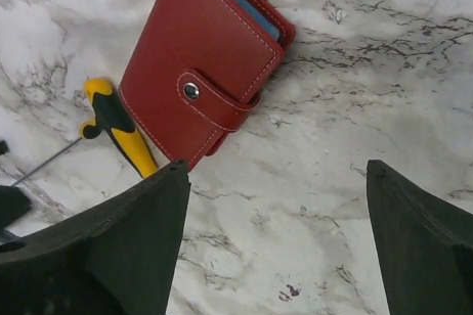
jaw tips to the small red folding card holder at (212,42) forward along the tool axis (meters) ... 0.074
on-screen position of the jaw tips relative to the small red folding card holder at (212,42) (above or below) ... below
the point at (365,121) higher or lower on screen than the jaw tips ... higher
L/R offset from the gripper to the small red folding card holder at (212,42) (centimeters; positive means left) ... +3.3
